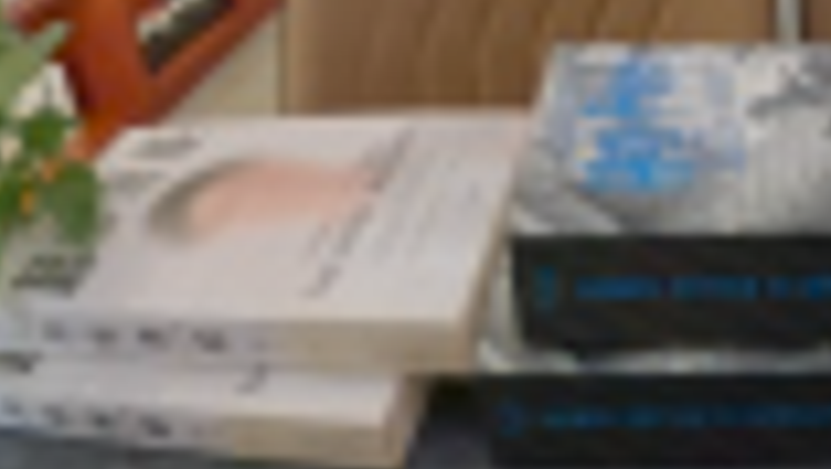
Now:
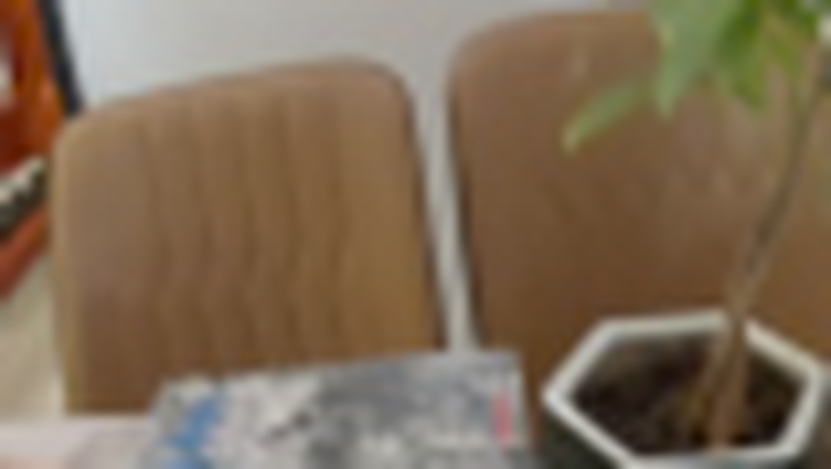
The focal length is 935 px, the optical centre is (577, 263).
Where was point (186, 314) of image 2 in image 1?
[451, 69]
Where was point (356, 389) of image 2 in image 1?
out of view
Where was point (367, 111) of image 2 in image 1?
out of view
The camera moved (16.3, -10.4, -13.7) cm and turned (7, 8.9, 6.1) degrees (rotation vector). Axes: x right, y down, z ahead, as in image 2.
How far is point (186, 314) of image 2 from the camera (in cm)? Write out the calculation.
Match in image 1: (451, 69)
Lens distortion: too large to triangulate
Estimated depth ≈ 89.9 cm
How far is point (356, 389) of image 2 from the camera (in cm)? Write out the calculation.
Match in image 1: out of view, so can't triangulate
Estimated depth ≈ 47.8 cm
